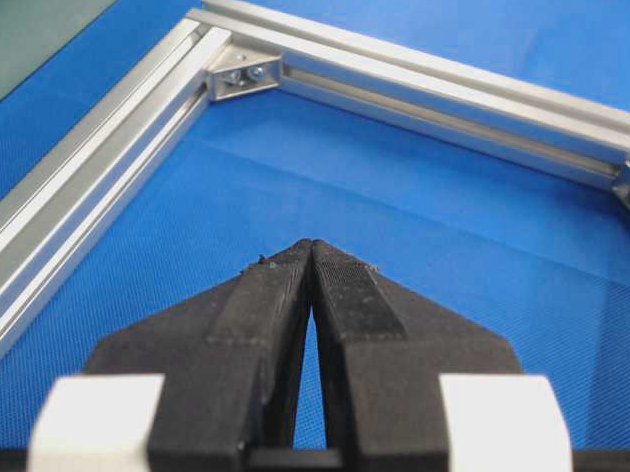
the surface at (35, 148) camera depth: 12.0 in
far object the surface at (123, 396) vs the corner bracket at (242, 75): The corner bracket at (242, 75)
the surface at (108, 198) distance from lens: 10.6 in
